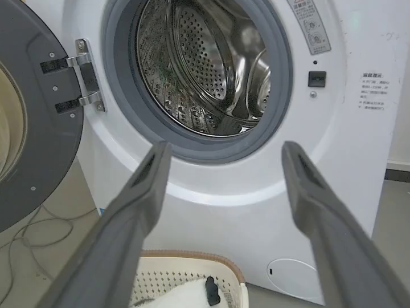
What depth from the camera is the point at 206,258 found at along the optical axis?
54.6cm

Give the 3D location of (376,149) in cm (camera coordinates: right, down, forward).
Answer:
(22.5, -0.6, 35.3)

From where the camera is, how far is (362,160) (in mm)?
370

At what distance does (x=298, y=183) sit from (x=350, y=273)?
3.1 centimetres

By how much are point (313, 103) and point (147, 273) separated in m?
0.46

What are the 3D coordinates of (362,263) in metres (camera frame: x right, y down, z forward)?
(0.037, 0.026, 0.065)

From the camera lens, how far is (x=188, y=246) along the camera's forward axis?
641 mm

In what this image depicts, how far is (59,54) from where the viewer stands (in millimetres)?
476

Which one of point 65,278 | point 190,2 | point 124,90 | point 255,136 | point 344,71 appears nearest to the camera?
point 65,278

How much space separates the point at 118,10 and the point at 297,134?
0.34 metres

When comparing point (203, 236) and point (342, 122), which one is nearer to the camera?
point (342, 122)

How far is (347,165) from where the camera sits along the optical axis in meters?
0.38

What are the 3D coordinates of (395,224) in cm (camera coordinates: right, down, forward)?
(51.9, 19.0, 73.6)

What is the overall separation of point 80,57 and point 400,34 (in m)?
0.49

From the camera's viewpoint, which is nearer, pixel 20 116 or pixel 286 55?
pixel 286 55

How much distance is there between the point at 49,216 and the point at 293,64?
93.6 cm

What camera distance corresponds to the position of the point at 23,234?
907 millimetres

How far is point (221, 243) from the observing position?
1.926ft

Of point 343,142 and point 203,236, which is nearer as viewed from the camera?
point 343,142

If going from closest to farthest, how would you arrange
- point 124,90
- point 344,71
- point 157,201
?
point 157,201
point 344,71
point 124,90

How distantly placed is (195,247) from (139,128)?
11.34 inches

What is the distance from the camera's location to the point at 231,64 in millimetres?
790

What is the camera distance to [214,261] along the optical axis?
0.54 metres
